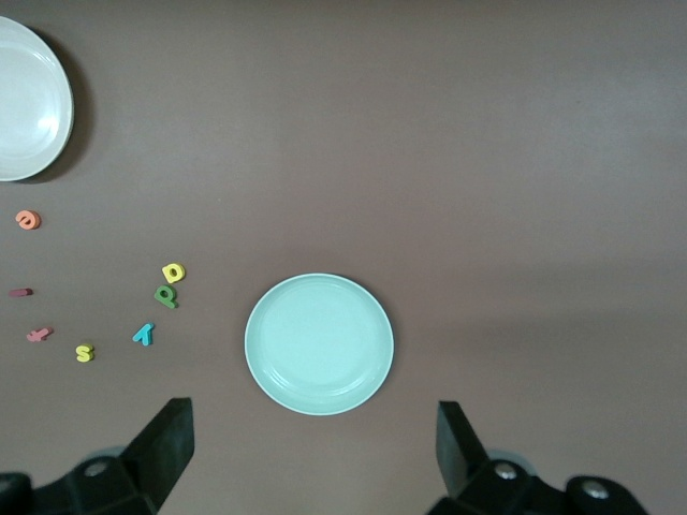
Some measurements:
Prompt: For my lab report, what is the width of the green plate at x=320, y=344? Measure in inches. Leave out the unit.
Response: 8

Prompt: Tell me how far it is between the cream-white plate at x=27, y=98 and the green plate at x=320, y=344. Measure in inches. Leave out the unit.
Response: 20

